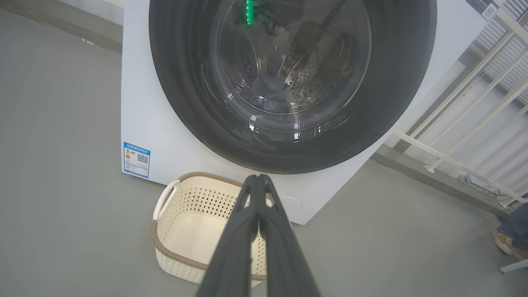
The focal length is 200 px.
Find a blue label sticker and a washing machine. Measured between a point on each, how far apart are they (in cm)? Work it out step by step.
Blue label sticker: pixel (136, 155), depth ≈ 51.4 cm
Washing machine: pixel (272, 85), depth ≈ 42.7 cm
Gap across the image ≈ 37.9 cm
Depth gap = 51.4 - 42.7 = 8.7 cm
Total distance = √(gap across the image² + depth gap²) = √(37.9² + 8.7²) = 38.9 cm
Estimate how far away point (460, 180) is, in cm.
154.0
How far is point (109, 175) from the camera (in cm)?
53.4
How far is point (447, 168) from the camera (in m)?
1.504
